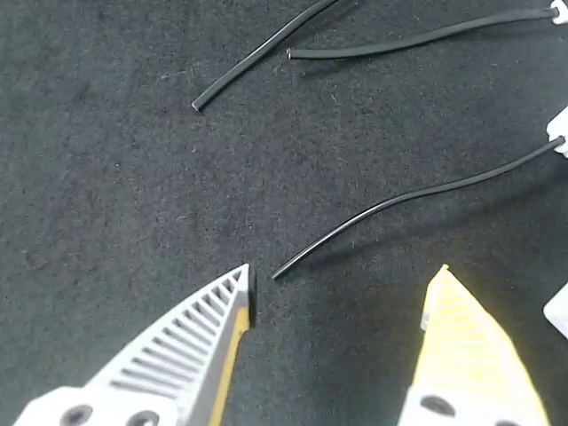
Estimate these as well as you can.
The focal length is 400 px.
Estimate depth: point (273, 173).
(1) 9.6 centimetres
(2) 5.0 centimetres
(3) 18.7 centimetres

3

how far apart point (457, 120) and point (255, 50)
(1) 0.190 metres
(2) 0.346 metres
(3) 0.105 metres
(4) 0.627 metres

3

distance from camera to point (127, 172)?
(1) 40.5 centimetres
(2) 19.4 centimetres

2

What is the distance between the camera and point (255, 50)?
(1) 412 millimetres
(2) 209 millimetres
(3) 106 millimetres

2

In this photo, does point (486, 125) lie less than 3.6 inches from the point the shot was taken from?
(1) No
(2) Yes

1

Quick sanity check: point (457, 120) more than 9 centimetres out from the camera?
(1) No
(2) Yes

2

